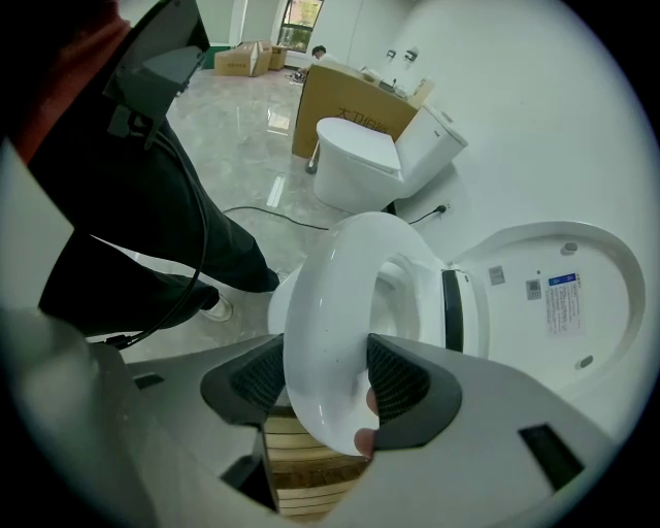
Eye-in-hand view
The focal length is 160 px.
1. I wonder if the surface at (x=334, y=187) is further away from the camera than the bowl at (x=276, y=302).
yes
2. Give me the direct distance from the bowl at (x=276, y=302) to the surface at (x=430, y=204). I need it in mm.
about 860 mm
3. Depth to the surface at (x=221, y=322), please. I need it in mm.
about 570 mm
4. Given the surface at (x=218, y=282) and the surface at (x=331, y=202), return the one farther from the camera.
the surface at (x=331, y=202)
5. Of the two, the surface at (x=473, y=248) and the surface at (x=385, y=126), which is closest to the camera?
the surface at (x=473, y=248)
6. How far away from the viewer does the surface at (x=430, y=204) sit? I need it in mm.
about 721 mm
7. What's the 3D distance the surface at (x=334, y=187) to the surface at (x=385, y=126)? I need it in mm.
about 546 mm
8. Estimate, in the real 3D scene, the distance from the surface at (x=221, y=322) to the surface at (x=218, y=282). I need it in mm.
about 181 mm
